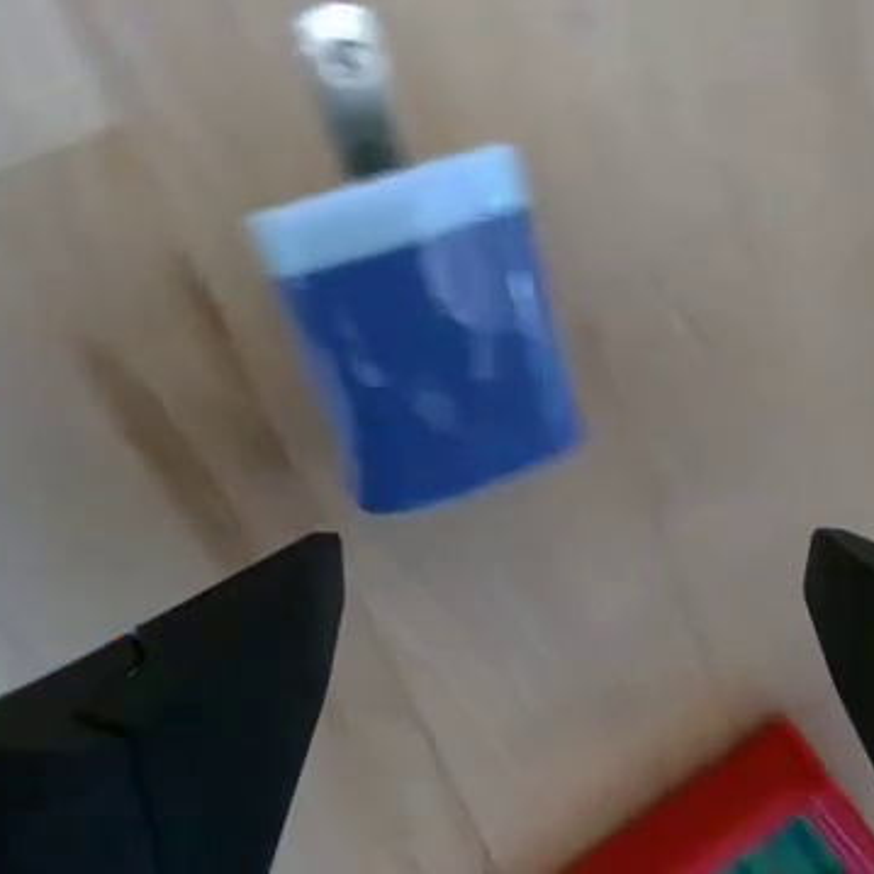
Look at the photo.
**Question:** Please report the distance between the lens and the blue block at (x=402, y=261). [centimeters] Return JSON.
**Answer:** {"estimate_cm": 8.4}

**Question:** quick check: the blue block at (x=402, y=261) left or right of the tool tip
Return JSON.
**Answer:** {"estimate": "left"}

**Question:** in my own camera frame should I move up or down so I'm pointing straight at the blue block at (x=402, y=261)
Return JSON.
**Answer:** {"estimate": "up"}

